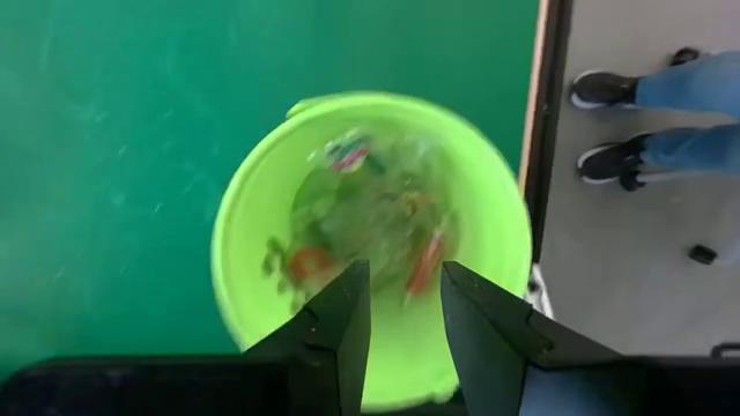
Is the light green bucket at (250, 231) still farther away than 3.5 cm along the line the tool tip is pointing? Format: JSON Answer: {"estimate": true}
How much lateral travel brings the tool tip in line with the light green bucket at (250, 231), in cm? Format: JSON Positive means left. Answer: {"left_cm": 7.4}
